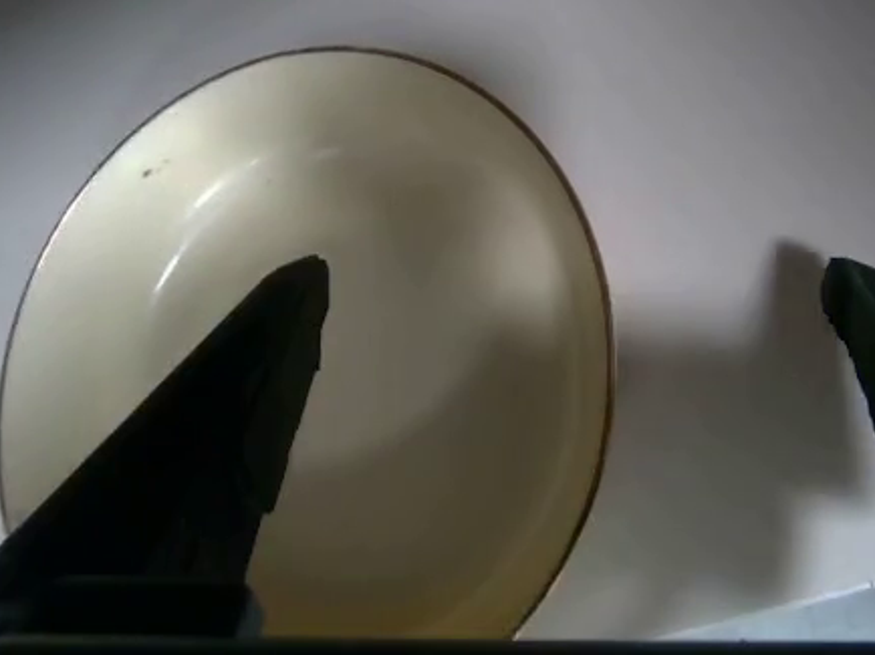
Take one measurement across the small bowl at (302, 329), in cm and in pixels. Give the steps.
True size ≈ 14.7 cm
Edge pixels: (54, 236), (604, 444)
Size in the image = √((604 - 54)² + (444 - 236)²) = 588 px
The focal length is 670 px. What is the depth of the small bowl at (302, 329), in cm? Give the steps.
Distance from the camera = focal length × true size / size in the image = 670 × 14.7 / 588 = 16.8 cm
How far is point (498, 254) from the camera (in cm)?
17.1
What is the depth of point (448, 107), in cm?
16.5
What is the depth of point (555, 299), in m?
0.167
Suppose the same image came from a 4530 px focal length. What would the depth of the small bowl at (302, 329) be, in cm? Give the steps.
Distance from the camera = focal length × true size / size in the image = 4530 × 14.7 / 588 = 113.2 cm
